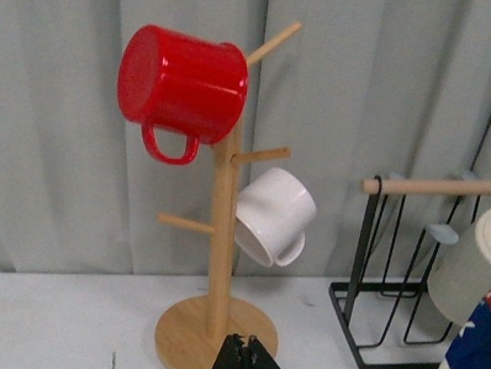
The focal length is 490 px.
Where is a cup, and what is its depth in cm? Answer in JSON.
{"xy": [180, 83], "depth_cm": 32.6}
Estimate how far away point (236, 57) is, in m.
0.346
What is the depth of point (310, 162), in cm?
49.3
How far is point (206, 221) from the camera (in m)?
0.538
